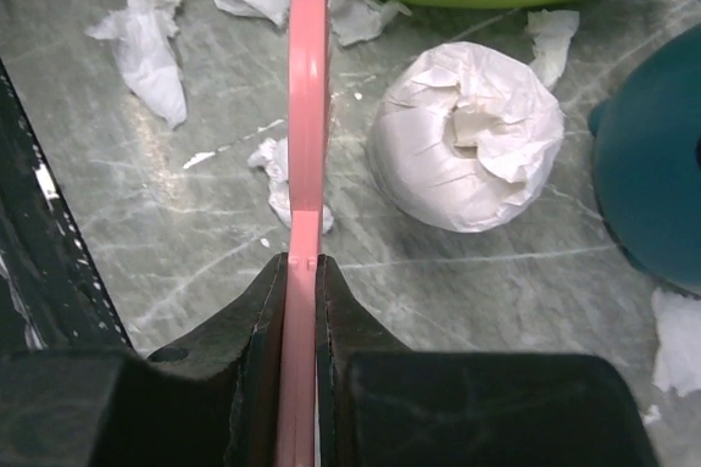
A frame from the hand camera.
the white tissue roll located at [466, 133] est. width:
10.3 centimetres
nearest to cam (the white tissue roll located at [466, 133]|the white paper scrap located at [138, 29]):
the white tissue roll
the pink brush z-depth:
12.7 centimetres
